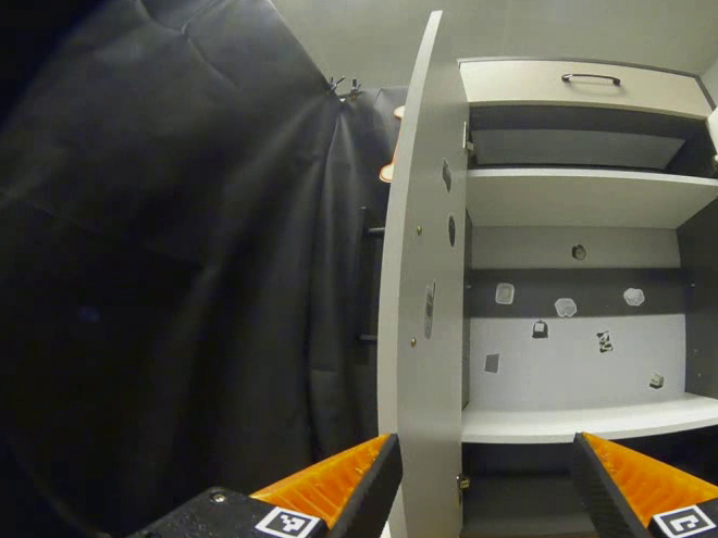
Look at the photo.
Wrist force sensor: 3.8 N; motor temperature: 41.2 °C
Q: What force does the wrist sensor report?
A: The wrist sensor reports a force of 3.8 N.
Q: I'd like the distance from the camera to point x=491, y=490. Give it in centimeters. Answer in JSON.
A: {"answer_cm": 49.3}
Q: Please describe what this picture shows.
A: The picture shows an open cabinet with shelves and small stickers inside, beside a large black sheet, with two orange gripper fingers at the lower edge.
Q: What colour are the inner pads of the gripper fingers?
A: The inner pads of the gripper fingers are orange.
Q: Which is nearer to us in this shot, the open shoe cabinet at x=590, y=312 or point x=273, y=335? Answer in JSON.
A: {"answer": "open shoe cabinet at x=590, y=312"}
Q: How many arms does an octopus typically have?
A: Eight arms.
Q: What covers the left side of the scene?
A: A dark, wrinkled sheet.
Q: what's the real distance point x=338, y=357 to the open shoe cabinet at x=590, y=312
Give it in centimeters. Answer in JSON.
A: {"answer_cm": 58.6}
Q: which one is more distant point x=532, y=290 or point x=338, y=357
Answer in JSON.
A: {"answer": "point x=338, y=357"}
